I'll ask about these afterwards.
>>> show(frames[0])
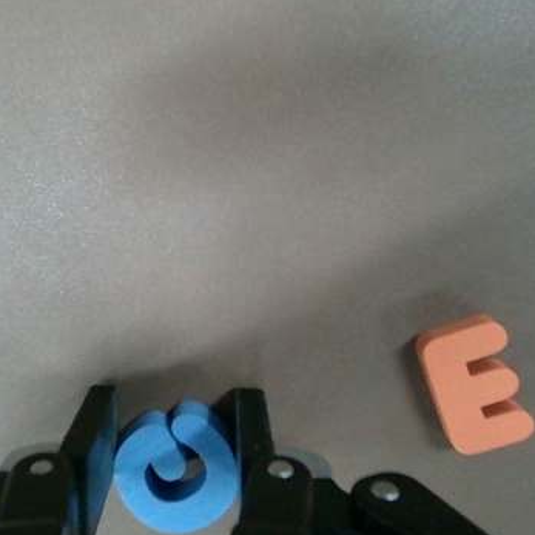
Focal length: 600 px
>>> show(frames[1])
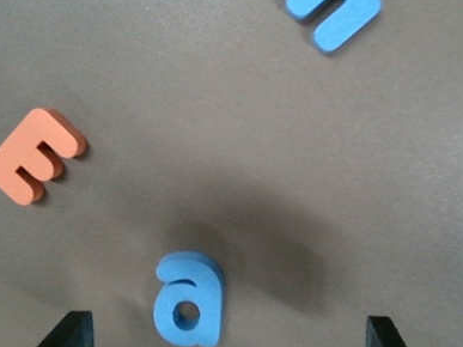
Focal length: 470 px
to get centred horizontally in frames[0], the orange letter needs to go left.
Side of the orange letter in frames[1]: left.
